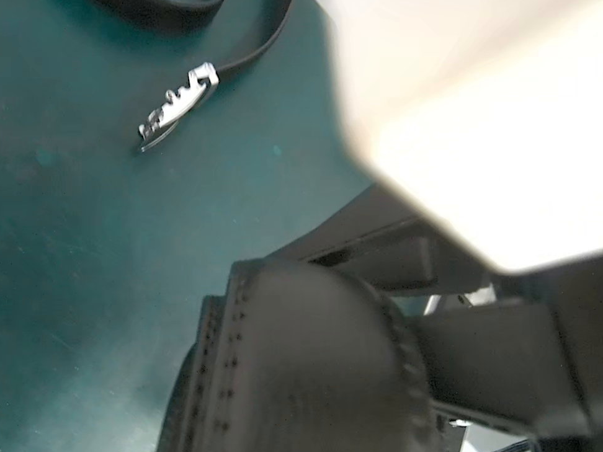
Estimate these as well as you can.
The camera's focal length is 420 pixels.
| the surface at (x=40, y=334) distance from lens | 0.23 m |
| the surface at (x=14, y=367) depth estimate | 0.21 m |
| lens-to-surface at (x=89, y=254) distance | 0.26 m |
| nearer to lens (the surface at (x=119, y=241) / the surface at (x=517, y=430)) | the surface at (x=517, y=430) |
